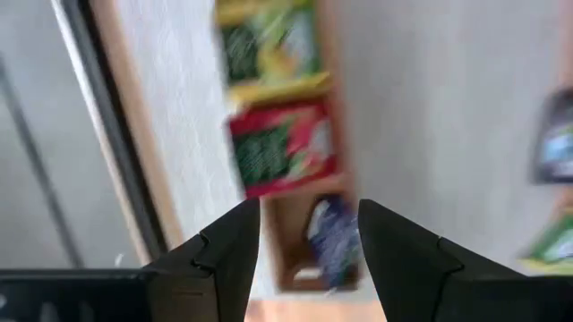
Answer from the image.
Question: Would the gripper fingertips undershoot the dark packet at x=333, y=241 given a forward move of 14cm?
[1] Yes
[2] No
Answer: [2]

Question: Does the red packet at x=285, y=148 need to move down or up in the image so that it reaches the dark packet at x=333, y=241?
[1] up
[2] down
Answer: [2]

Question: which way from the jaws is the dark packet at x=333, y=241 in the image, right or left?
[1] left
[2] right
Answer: [2]

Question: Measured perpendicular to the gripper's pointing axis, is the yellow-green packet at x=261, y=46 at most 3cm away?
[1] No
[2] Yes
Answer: [1]

